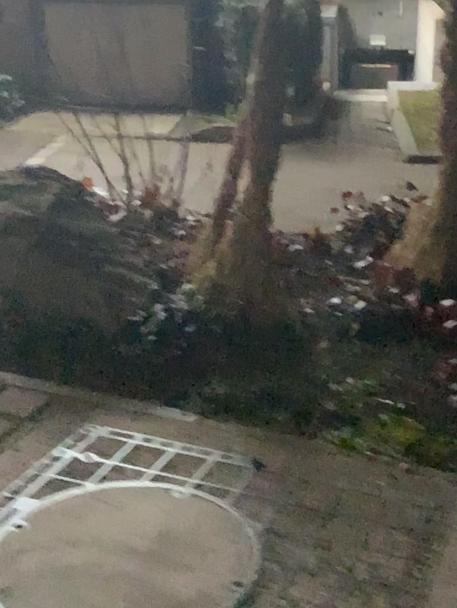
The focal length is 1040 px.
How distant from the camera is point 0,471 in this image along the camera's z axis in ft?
9.79

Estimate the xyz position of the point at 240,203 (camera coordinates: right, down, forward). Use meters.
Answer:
(0.04, -0.36, 3.69)

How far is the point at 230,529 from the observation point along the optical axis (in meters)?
2.73

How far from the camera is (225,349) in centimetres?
373

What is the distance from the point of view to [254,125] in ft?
11.7

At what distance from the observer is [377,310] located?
4.02 m

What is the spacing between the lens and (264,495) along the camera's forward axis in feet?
9.54

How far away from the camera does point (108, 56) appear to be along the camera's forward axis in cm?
455

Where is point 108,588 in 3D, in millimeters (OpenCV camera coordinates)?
(-273, 648, 2494)

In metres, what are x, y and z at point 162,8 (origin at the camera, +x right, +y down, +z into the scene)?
(-0.30, -1.33, 4.58)

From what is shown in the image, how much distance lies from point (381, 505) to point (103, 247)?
5.09 ft

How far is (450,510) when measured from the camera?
9.30ft

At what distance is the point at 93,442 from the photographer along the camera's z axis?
124 inches
